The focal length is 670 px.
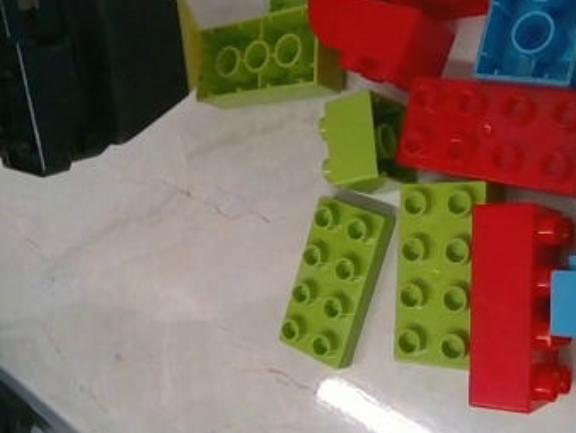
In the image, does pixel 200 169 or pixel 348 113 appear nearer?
pixel 348 113

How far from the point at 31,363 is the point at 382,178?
0.271 m

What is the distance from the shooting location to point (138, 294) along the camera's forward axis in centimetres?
34.6

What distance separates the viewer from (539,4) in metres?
0.215

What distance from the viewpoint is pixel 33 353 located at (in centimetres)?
39.9

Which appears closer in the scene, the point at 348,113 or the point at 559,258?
the point at 559,258

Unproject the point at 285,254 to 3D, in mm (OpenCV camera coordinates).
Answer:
(-1, 17, 292)

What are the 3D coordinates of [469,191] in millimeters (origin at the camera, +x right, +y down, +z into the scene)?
(61, -8, 226)

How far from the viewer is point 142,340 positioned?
1.125 ft

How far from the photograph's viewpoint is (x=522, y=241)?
0.202 m

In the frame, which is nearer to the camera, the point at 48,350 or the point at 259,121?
the point at 259,121

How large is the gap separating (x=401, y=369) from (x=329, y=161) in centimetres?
8.4

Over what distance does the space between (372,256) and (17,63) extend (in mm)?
140

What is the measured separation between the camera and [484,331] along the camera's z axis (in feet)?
0.679

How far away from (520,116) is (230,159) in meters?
0.142

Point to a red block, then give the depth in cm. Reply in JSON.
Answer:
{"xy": [498, 140], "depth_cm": 22.1}

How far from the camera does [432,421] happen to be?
0.246 metres

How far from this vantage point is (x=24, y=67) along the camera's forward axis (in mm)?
205
